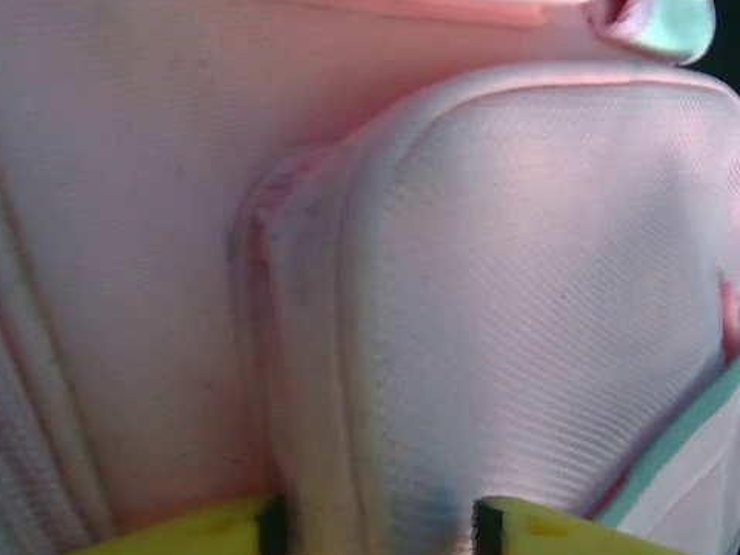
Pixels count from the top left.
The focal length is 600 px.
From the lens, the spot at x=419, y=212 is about 9.9 cm away.
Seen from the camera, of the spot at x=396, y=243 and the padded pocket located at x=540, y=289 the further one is the padded pocket located at x=540, y=289.
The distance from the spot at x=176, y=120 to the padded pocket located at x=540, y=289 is 7.9 cm.
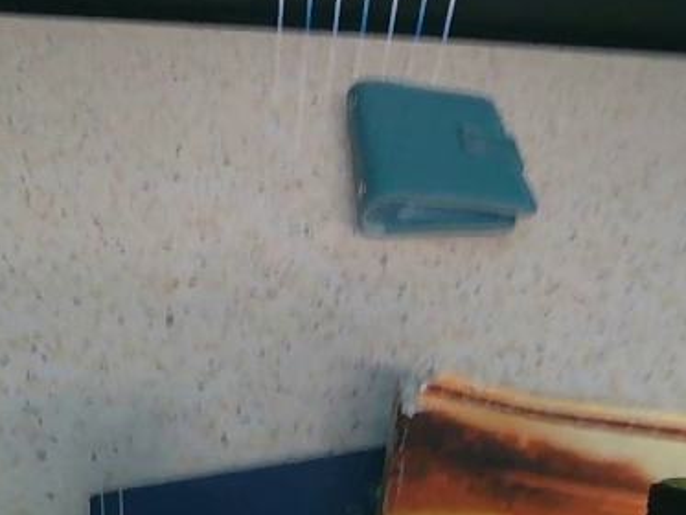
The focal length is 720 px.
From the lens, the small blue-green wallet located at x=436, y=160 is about 33.3 cm away.
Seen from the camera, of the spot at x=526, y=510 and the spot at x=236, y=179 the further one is the spot at x=236, y=179.
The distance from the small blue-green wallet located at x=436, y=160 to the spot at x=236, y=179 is 9.4 cm.
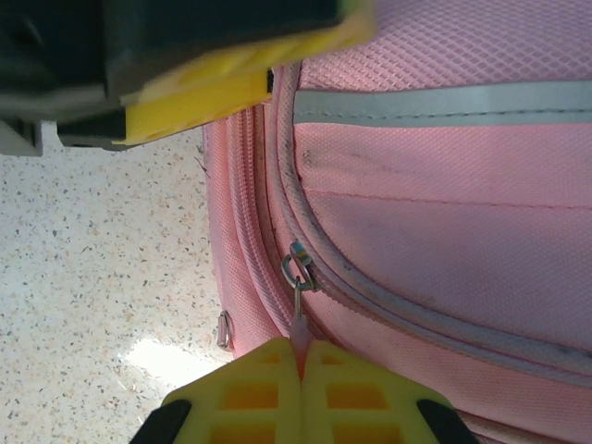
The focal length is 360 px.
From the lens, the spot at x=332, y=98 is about 11.1 cm away.
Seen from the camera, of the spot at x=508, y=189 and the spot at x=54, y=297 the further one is the spot at x=54, y=297.
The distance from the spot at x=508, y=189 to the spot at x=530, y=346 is 4.2 cm.
